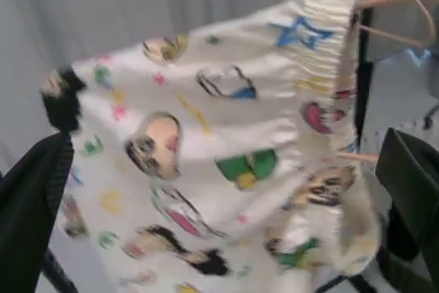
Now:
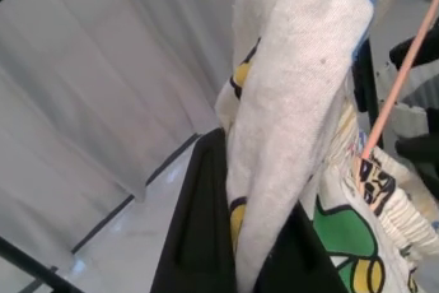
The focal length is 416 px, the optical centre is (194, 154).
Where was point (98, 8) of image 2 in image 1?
out of view
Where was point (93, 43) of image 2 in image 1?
[122, 23]
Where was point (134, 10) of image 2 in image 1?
[169, 7]
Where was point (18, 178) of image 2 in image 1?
[7, 120]
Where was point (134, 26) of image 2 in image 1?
[164, 20]
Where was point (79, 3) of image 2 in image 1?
out of view
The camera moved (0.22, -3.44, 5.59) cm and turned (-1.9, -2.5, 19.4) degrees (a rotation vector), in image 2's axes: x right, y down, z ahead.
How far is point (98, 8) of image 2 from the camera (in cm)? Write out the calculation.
In image 1: out of view, so can't triangulate
Depth ≈ 131.0 cm
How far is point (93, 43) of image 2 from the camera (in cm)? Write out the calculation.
In image 1: (122, 23)
Lens distortion: small
Without the rotation = (122, 23) rotated by (1.9, 2.5, -19.4) degrees = (98, 38)
Disparity in x = 98 - 93 = 5 px, too small to triangulate
Depth ≈ 135.9 cm
